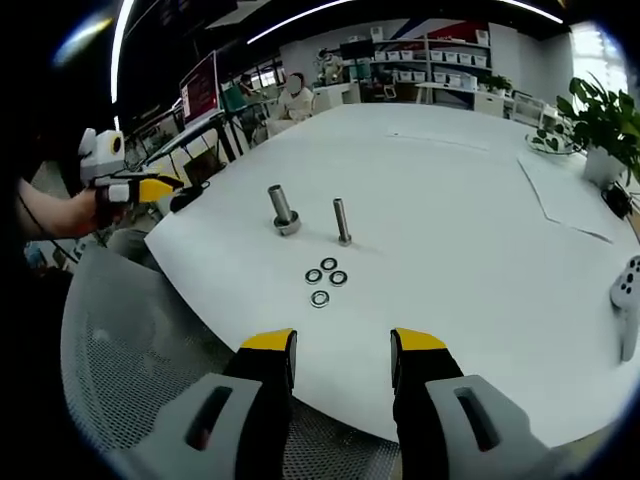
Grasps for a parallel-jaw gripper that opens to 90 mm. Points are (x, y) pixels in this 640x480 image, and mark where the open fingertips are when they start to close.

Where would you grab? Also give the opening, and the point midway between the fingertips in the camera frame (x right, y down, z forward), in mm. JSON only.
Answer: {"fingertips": [[261, 218], [301, 196]], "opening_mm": 61, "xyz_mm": [-69, -41, 272]}

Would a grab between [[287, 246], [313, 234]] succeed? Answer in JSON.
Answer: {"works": false, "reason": "misses"}

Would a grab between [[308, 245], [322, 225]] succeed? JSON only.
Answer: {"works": false, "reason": "misses"}

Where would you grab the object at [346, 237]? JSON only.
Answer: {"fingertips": [[328, 228], [353, 216]]}

